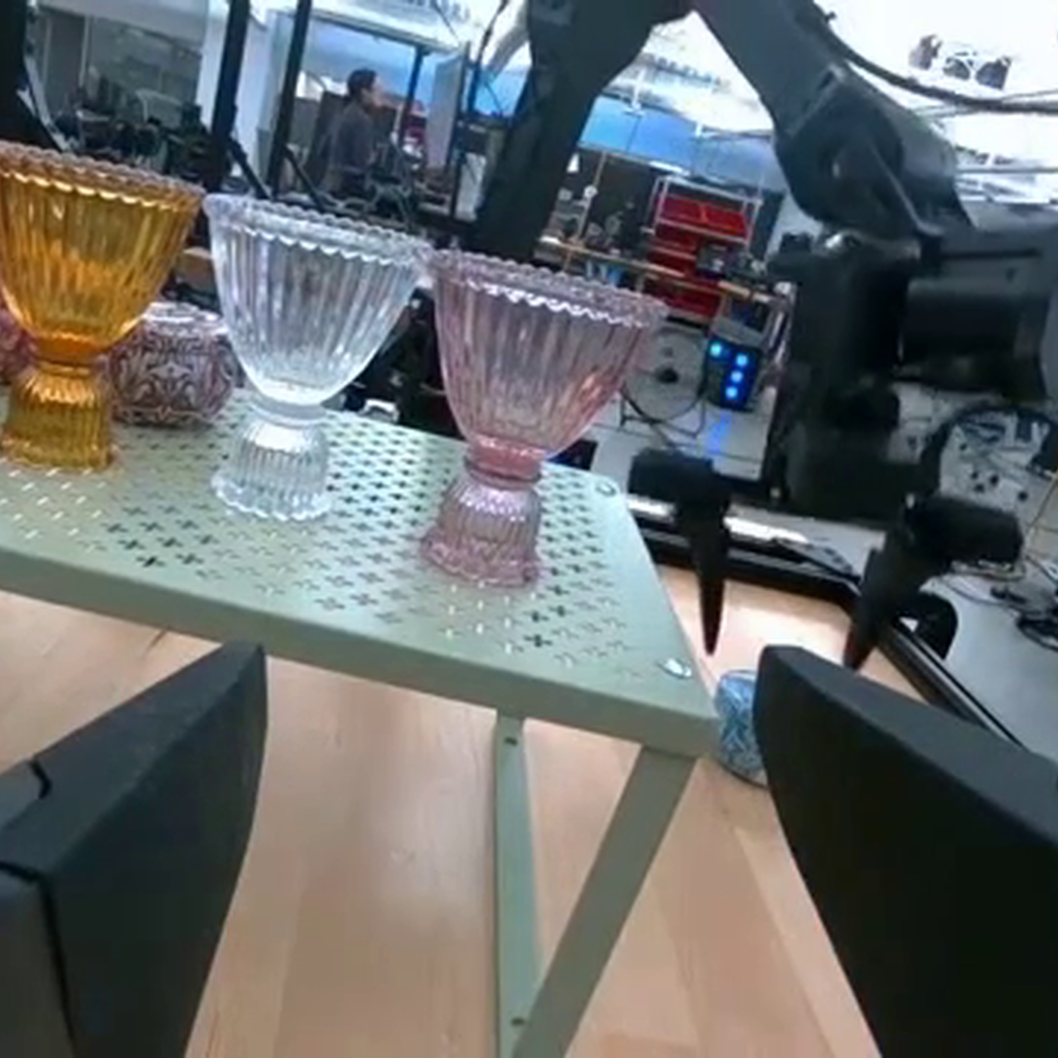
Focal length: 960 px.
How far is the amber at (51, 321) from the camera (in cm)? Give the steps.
Actual size ≈ 9.0 cm
Opposite edges: (24, 459), (84, 159)
Size in the image = √((84 − 24)² + (459 − 159)²) = 306 px
Depth = focal length × actual size / size in the image = 960 × 9.0 / 306 = 28.2 cm
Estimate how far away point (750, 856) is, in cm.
42.4
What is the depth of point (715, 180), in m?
3.472
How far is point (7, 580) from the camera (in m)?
0.236
